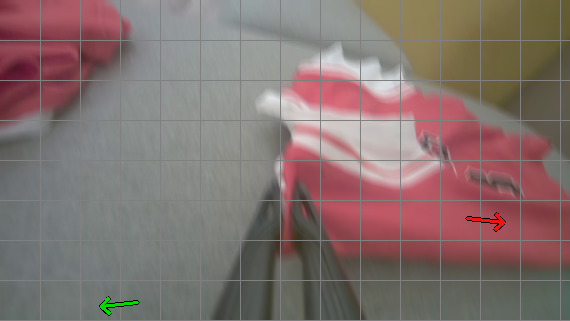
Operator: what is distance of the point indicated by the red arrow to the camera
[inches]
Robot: 6.8
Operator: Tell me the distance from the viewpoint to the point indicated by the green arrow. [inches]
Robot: 3.8
